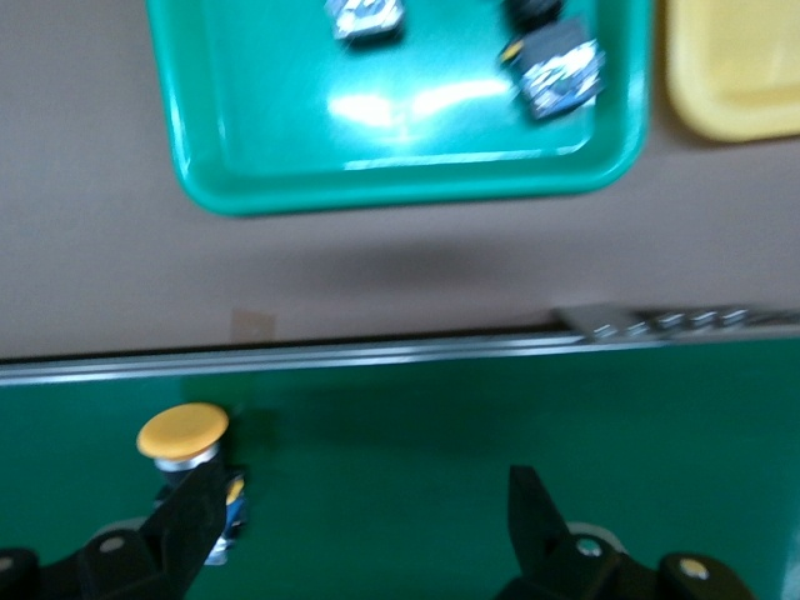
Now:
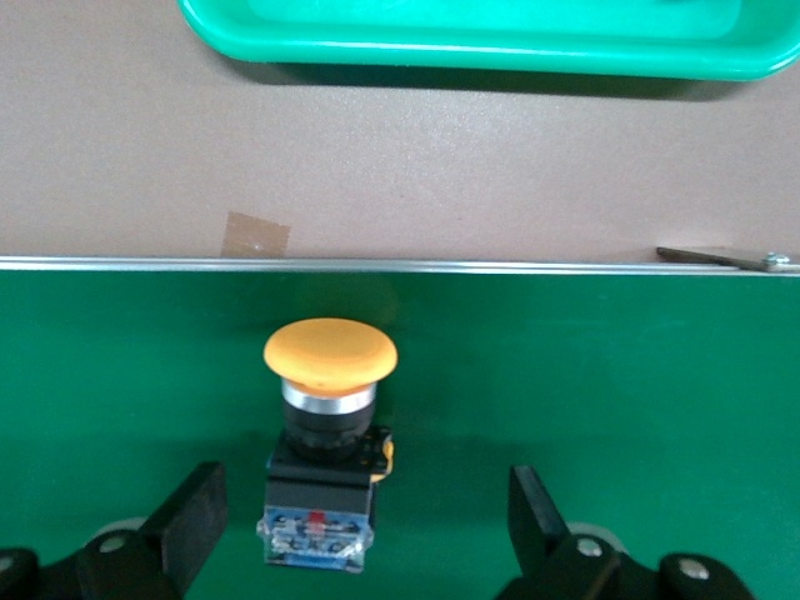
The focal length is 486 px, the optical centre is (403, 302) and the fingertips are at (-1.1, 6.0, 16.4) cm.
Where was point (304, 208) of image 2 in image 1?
[286, 302]
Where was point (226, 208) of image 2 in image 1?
[229, 307]
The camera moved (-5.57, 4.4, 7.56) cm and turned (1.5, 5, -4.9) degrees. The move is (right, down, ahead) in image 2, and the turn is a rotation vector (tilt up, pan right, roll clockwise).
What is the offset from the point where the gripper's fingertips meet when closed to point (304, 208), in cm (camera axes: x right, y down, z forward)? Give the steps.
In image 1: (286, 302)
Lens distortion: small
Without the rotation = (286, 302) rotated by (-1.5, -5, 4.9) degrees = (240, 303)
Shift in y = 303 - 208 = 95 px
Pixels from centre = 303 - 302 = 1 px
Depth = (focal length * move down - pixels from centre * move ahead) / shift = (486 * 4.4 - 1 * 7.56) / 95 = (2138.4 - 7.56) / 95 = 2130.84 / 95 = 22.4 cm
Right of the camera = (x - centre x) * depth / focal length = (304 - 403) * 22.4 / 486 = -4.6 cm
Down from the camera = (y - centre y) * depth / focal length = (208 - 302) * 22.4 / 486 = -4.3 cm
Offset = (right, down, depth) - fingertips = (-4.6, -4.3, 22.4) - (-1.1, 6.0, 16.4) = (-3.5, -10.3, 6.0) cm
Would the fingertips close on that exact spot? no
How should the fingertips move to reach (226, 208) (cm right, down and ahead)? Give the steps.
In image 1: (229, 307)
Lens distortion: small
Without the rotation = (229, 307) rotated by (-1.5, -5, 4.9) degrees = (179, 303)
Shift in y = 303 - 208 = 95 px
Pixels from centre = 303 - 302 = 1 px
Depth = (focal length * move down - pixels from centre * move ahead) / shift = (486 * 4.4 - 1 * 7.56) / 95 = (2138.4 - 7.56) / 95 = 2130.84 / 95 = 22.4 cm
Right of the camera = (x - centre x) * depth / focal length = (226 - 403) * 22.4 / 486 = -8.2 cm
Down from the camera = (y - centre y) * depth / focal length = (208 - 302) * 22.4 / 486 = -4.3 cm
Offset = (right, down, depth) - fingertips = (-8.2, -4.3, 22.4) - (-1.1, 6.0, 16.4) = (-7.1, -10.3, 6.0) cm
Would the fingertips close on that exact spot? no
